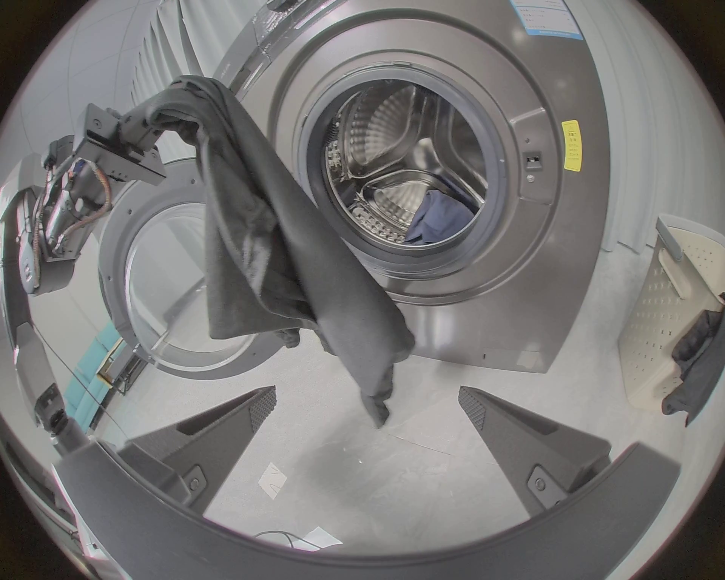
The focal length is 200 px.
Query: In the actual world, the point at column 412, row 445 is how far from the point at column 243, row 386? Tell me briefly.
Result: It comes to 69.7 cm.
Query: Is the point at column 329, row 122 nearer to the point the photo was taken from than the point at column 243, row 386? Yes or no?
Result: Yes
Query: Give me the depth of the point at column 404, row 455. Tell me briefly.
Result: Its depth is about 35.1 cm.
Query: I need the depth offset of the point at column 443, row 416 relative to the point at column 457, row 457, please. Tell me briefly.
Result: Close to 8.2 cm.
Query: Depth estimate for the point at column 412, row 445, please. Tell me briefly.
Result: It's roughly 36.3 cm from the lens.
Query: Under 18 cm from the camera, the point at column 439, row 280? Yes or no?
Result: No
